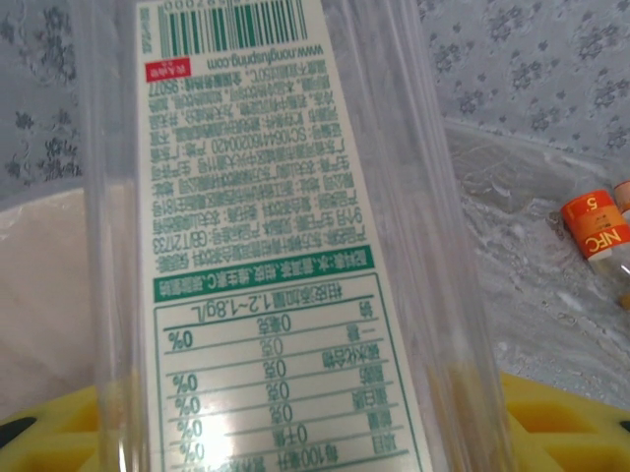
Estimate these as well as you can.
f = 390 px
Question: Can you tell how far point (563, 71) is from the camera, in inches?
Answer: About 21.0 in

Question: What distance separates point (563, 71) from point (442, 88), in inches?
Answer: About 6.5 in

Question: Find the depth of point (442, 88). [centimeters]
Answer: About 61.6 cm

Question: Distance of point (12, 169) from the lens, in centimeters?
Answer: About 26.1 cm

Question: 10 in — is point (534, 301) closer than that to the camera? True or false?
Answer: False

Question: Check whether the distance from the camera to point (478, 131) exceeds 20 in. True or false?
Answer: True

